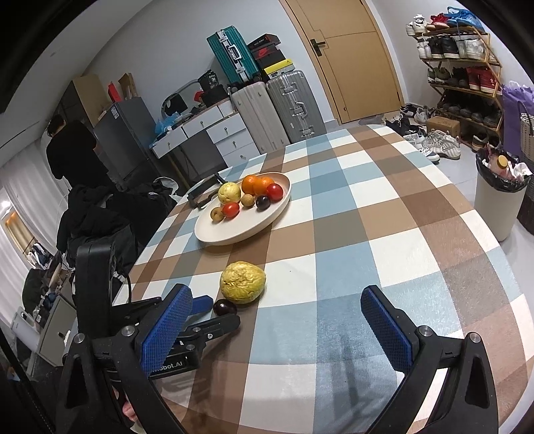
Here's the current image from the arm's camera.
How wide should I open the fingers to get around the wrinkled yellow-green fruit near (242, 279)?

Looks like 0.050 m.

